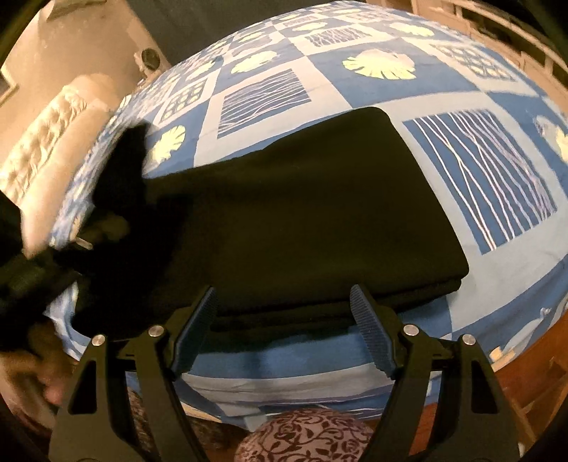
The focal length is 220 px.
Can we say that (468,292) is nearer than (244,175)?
Yes

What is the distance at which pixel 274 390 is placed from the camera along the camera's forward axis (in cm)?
14.0

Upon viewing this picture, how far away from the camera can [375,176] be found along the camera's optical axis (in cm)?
14.2

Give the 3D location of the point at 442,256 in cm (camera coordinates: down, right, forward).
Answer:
(1.6, 9.2, 10.2)

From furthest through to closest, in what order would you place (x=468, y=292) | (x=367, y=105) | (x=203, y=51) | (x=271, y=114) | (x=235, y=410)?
1. (x=203, y=51)
2. (x=271, y=114)
3. (x=367, y=105)
4. (x=235, y=410)
5. (x=468, y=292)

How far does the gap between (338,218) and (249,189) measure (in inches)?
3.06

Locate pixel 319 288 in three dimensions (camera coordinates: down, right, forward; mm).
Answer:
(35, 21, 124)

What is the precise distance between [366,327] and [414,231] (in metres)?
0.066

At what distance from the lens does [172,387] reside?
47mm

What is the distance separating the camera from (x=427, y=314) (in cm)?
12.0

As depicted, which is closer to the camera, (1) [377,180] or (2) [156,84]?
(1) [377,180]

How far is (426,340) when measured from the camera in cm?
6.2

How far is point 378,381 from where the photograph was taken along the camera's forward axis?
121 mm

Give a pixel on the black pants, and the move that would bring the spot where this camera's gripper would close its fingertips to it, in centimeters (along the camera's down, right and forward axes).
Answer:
(305, 220), offset (-4.3, 1.3, 2.0)

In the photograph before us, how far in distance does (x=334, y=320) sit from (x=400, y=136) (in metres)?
0.150

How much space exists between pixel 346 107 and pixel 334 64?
15.6cm

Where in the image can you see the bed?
(504, 245)

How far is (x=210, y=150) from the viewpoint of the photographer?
0.293 metres

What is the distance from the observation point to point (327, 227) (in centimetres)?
14.1
